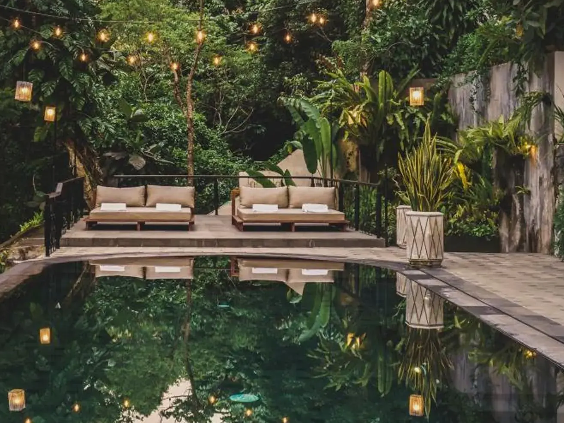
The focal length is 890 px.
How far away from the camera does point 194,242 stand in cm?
1322

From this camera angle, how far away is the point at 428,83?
53.3ft

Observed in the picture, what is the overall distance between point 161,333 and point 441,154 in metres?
7.80

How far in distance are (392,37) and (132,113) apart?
6.37 metres

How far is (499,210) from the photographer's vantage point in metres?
13.7

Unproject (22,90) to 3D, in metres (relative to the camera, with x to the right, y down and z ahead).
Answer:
(-4.17, -1.94, 13.93)

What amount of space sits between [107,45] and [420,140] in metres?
6.92

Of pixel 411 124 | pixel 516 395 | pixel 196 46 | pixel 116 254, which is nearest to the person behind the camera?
pixel 516 395

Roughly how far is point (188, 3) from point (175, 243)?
12951 millimetres

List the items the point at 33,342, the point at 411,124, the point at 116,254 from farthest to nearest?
the point at 411,124, the point at 116,254, the point at 33,342

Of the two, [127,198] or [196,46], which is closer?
[127,198]

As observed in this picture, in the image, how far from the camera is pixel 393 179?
15.5 meters

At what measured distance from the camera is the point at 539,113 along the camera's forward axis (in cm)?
1296

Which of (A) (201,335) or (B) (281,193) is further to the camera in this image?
(B) (281,193)

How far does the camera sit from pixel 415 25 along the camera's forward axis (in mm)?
17299

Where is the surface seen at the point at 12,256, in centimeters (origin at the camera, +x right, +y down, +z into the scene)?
(-385, 65, 1248)

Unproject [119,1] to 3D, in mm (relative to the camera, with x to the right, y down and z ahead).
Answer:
(-3779, -4898, 20317)

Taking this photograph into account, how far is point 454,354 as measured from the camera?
7208mm

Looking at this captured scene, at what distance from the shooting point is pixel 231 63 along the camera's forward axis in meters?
22.6

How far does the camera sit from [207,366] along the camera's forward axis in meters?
6.93

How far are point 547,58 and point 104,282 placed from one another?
6852 mm

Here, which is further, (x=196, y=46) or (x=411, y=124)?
(x=196, y=46)

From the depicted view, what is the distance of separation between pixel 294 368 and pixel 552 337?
6.91 feet
